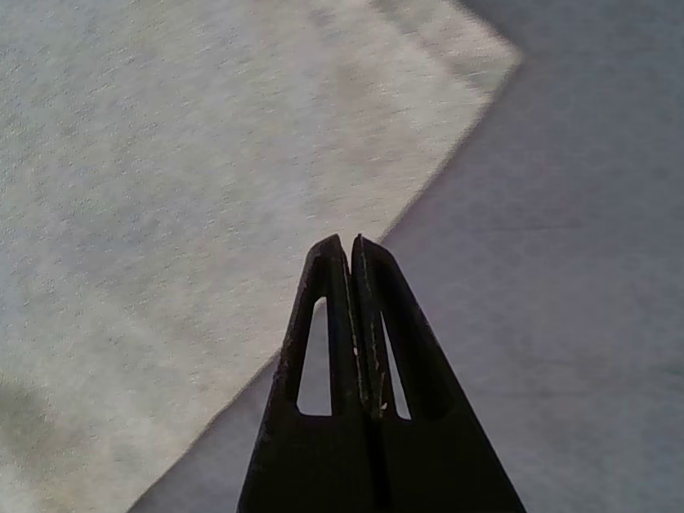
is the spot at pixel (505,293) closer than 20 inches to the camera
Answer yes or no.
yes

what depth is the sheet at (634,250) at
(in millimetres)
190 millimetres

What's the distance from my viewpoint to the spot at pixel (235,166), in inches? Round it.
8 inches

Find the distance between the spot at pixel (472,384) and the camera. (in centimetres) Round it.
21 centimetres

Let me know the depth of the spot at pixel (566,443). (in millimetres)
210 millimetres

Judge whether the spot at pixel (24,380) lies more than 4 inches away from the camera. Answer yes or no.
yes

